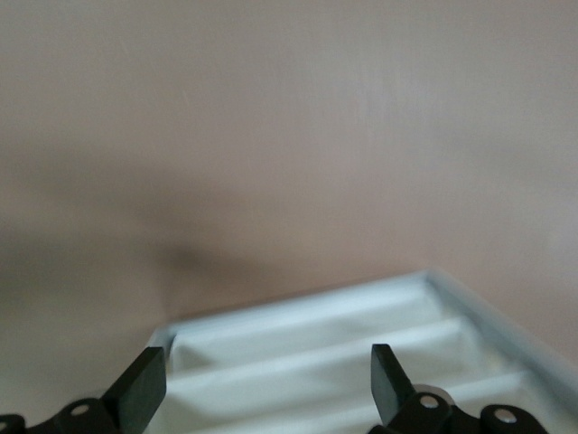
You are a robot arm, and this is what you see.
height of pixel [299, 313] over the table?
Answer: ~2.4 centimeters
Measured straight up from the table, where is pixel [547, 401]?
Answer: ~16.8 centimeters
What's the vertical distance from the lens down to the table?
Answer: ~32.6 centimeters
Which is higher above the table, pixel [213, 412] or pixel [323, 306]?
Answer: Pixel [213, 412]
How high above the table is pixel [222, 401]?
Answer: ~9.4 centimeters
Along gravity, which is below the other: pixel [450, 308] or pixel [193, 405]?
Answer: Pixel [450, 308]
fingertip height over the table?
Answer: ~18.2 centimeters
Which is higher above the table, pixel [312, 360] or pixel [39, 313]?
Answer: Pixel [312, 360]
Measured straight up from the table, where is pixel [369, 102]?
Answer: ~0.0 centimeters
